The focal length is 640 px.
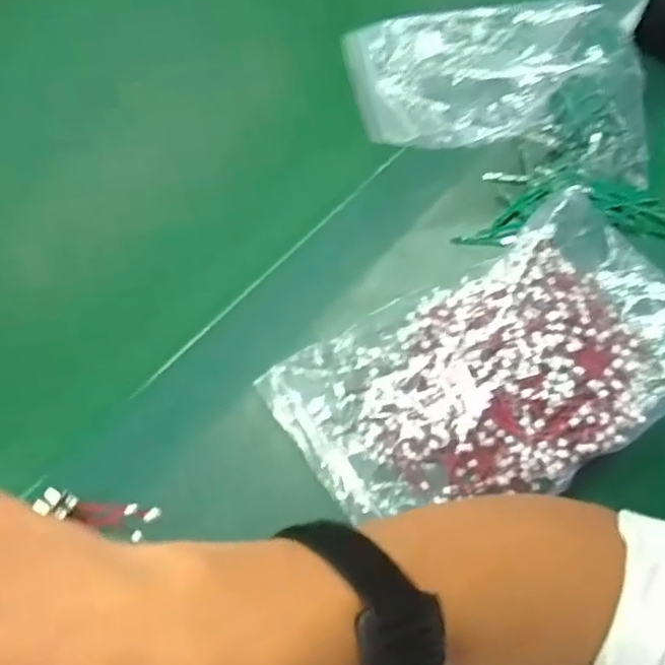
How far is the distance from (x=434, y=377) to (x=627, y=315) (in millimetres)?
120

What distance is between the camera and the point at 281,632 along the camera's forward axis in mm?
174

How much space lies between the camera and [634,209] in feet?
1.50

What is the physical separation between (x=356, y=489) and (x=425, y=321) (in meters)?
0.11

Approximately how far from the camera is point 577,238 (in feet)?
1.40

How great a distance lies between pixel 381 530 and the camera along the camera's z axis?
0.26 m

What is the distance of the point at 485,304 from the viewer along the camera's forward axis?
1.220 feet

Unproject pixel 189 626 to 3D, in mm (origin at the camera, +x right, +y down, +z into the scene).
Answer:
(-36, 78, 164)

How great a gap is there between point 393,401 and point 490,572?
0.14m

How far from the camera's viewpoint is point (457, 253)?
448 millimetres

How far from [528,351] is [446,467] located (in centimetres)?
8.2

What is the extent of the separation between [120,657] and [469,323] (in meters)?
0.27

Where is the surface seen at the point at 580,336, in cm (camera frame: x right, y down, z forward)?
(14.5, 0.6, 35.8)

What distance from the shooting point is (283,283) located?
0.54 m

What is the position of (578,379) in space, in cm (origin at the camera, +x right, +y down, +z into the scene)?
(13.9, 2.9, 34.5)

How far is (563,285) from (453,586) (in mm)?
212

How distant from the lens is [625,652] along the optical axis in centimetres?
22.9

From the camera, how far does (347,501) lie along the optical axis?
0.36m
